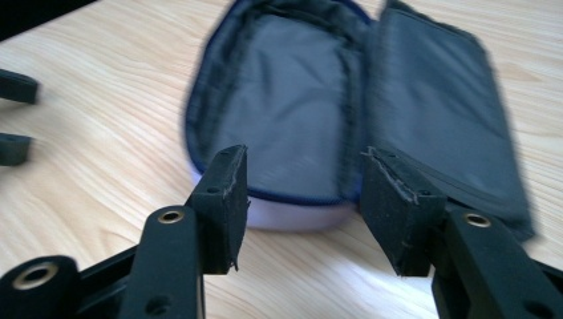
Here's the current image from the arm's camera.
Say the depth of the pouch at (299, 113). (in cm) ~20.8 cm.
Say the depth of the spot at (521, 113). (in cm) ~21.2 cm.
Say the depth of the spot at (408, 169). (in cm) ~8.5 cm.
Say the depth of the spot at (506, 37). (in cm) ~27.6 cm.
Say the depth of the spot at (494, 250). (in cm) ~5.9 cm.
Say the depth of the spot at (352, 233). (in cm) ~16.3 cm.
